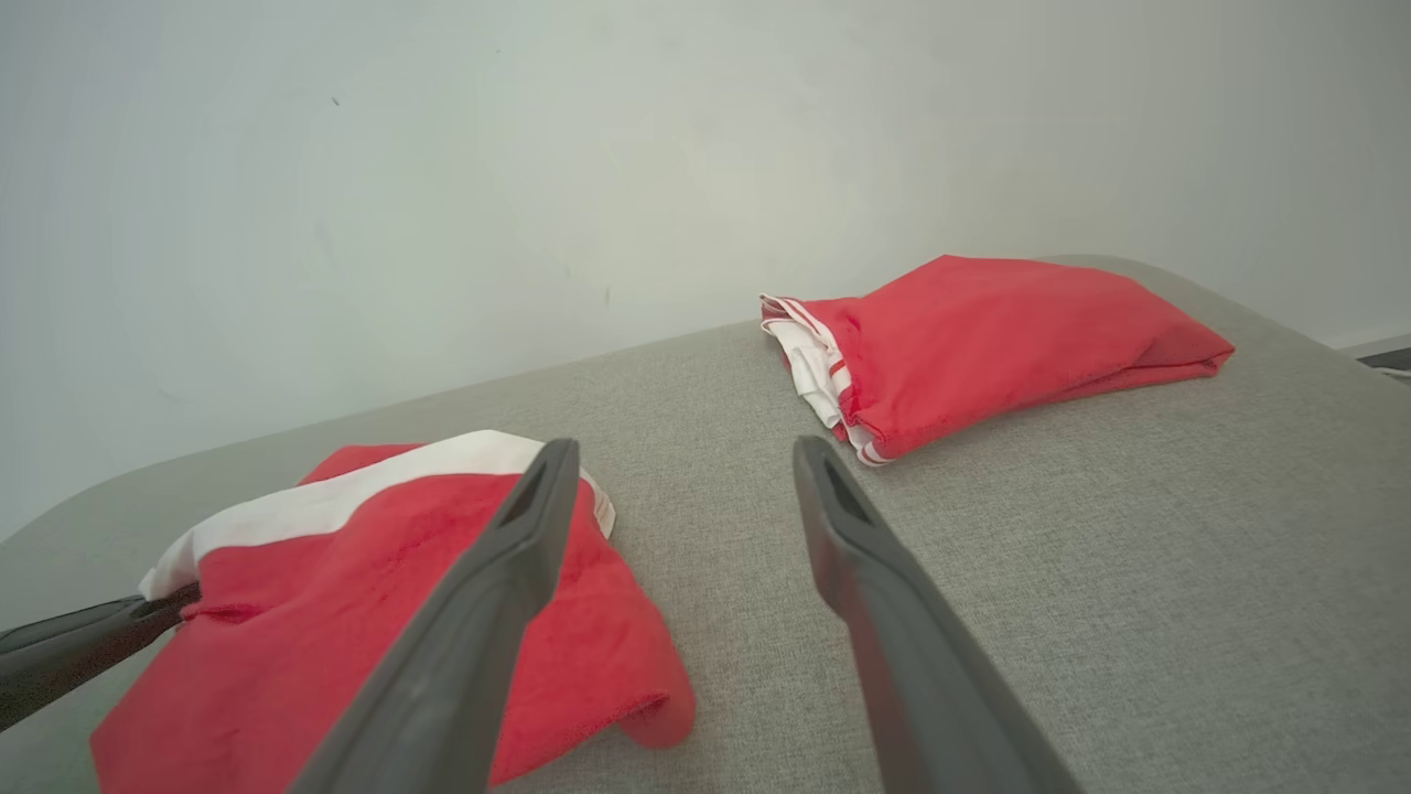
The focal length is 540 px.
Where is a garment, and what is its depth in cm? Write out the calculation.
Location: (987, 338)
Endpoints: (795, 386), (1169, 304)
Span in the image = sqrt((1169 - 795)^2 + (386 - 304)^2) = 383 px
True span: about 19.5 cm
Distance from the camera = focal length * true span / span in the image = 540 * 19.5 / 383 = 27.5 cm
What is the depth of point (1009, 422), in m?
0.258
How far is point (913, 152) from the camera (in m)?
0.509
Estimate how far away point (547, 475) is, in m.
0.093
